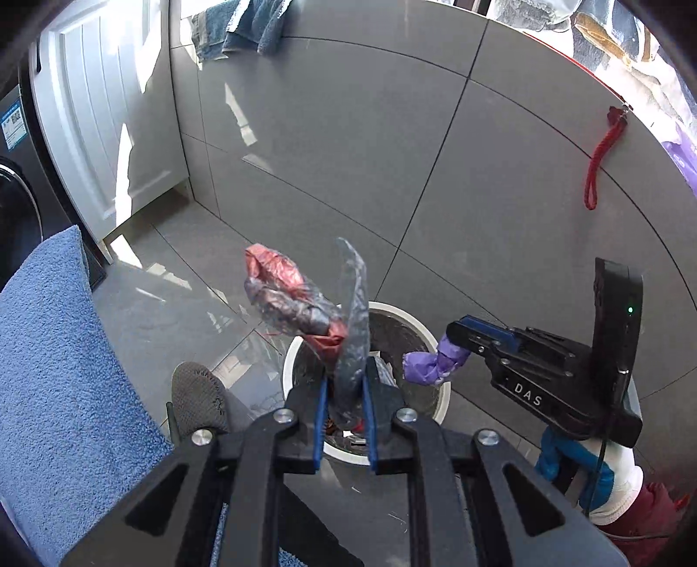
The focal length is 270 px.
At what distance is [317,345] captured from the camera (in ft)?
0.339

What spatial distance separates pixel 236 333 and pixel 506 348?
2.058 ft

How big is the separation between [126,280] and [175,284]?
20.1 cm

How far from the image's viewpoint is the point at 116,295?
0.616 meters

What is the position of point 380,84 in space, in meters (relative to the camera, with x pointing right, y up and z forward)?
(0.046, 0.265, 0.260)

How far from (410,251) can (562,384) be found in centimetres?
34.8

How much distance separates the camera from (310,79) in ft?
0.991

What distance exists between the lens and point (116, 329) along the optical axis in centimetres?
56.6

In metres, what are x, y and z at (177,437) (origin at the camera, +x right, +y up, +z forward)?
(-0.315, -0.269, 0.378)

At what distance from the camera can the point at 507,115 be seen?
0.201 m

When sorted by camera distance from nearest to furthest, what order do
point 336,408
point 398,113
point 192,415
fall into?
point 336,408
point 398,113
point 192,415

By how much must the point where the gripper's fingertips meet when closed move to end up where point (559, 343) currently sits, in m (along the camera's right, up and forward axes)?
(0.183, -0.007, 0.040)

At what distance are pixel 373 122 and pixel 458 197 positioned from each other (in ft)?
0.502

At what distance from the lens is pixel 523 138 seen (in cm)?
20.7

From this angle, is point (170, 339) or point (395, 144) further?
point (170, 339)

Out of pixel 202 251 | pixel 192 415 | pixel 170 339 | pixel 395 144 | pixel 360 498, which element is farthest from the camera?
pixel 202 251

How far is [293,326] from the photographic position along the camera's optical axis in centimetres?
10.4

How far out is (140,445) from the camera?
0.362 feet

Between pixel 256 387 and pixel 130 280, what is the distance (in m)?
0.552

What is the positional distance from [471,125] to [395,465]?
324 mm

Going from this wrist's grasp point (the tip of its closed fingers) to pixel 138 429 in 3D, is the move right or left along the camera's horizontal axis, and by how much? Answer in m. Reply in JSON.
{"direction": "left", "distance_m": 0.135}

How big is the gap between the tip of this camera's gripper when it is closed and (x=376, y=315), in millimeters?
311

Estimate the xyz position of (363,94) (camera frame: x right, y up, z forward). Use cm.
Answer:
(2.5, 26.5, 28.4)

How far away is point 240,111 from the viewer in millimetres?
426

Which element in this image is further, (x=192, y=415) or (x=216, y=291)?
(x=216, y=291)

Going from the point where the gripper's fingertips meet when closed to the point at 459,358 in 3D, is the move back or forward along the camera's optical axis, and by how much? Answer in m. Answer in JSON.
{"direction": "forward", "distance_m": 0.074}

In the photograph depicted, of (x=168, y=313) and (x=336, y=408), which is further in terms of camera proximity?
(x=168, y=313)
